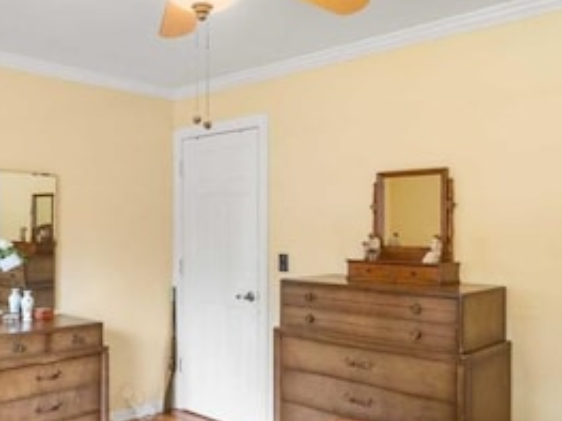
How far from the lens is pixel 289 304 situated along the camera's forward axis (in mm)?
3220

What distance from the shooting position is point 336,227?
12.2 feet

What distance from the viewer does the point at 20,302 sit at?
3481 millimetres

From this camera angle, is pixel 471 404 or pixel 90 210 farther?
pixel 90 210

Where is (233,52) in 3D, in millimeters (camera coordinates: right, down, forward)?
(-303, -951, 3665)

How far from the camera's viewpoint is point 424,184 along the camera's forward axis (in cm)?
335

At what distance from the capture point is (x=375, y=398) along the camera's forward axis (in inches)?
113

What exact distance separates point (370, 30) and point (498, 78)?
0.70m

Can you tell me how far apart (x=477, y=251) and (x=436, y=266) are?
0.27 metres

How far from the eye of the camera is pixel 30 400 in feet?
10.2

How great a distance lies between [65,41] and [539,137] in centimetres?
249

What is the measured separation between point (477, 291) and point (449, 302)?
21 centimetres

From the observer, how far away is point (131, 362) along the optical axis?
4.26 m

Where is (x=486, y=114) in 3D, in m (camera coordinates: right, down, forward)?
(0.98, -0.47, 3.18)

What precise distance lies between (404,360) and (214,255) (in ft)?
6.11

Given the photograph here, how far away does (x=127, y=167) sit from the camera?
14.0 feet

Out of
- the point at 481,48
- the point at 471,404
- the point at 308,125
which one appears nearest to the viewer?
the point at 471,404

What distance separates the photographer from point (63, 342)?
3310 mm

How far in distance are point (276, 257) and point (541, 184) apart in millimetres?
1619

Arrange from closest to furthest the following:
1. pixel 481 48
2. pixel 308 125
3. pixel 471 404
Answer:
pixel 471 404
pixel 481 48
pixel 308 125

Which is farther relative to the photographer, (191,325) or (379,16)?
(191,325)

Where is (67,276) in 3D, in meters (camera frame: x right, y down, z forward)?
(-1.43, 0.44, 3.90)

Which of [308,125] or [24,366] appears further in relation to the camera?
[308,125]
